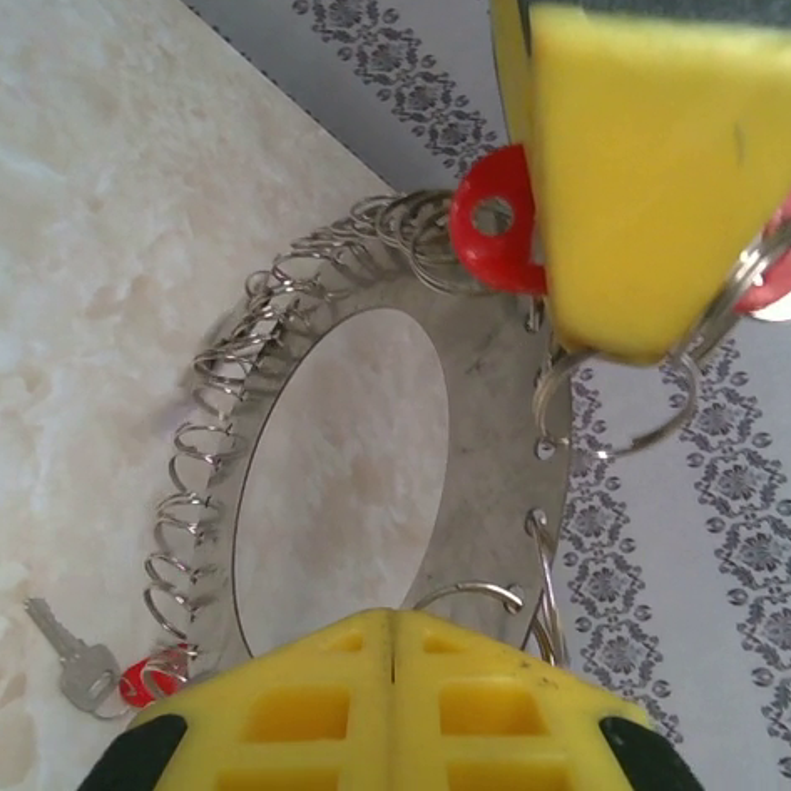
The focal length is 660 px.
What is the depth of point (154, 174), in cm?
42.1
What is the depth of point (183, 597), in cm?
32.8
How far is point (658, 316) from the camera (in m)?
0.08
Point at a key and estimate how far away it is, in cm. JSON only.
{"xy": [87, 666], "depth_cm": 27.9}
